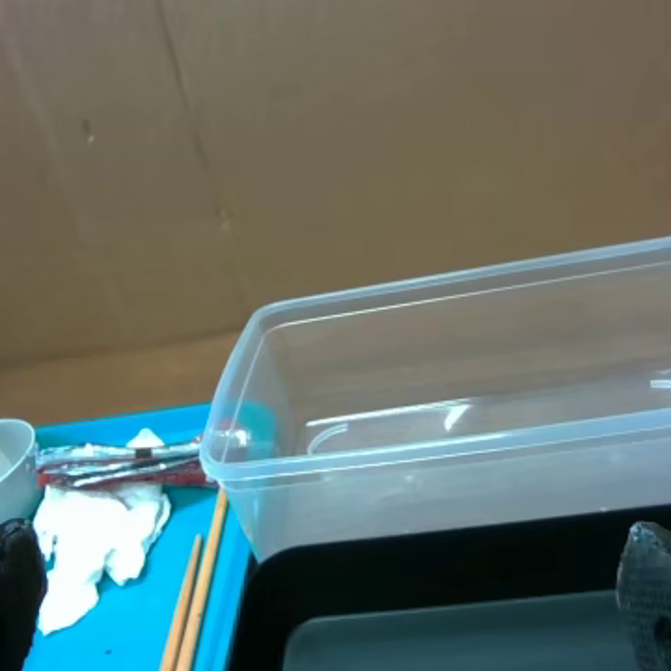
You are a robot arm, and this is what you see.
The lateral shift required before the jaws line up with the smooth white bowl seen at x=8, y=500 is 20.9 centimeters left.
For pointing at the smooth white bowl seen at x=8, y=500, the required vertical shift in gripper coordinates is down.
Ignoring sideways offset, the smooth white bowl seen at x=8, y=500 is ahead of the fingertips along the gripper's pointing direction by 23.6 centimeters.
